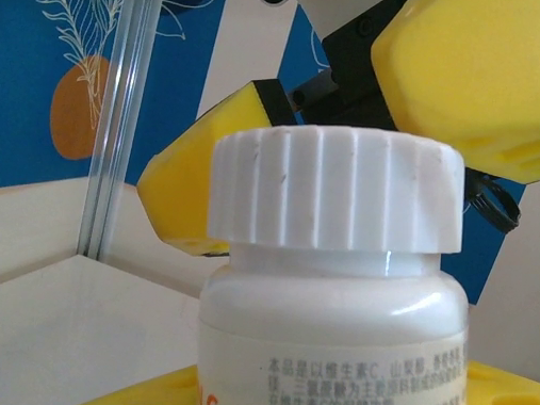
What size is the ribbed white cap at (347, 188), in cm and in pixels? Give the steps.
Actual span: about 3.6 cm
Endpoints: (212, 183), (462, 193)
Apparent span = sqrt((462 - 212)^2 + (193 - 183)^2) = 250 px
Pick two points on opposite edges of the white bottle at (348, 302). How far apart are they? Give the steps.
Actual span: about 3.8 cm
Endpoints: (202, 302), (465, 302)
Apparent span = 465 - 202 = 263 px
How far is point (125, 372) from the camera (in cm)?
46.2
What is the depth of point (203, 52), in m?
0.665
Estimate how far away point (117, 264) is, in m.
0.748
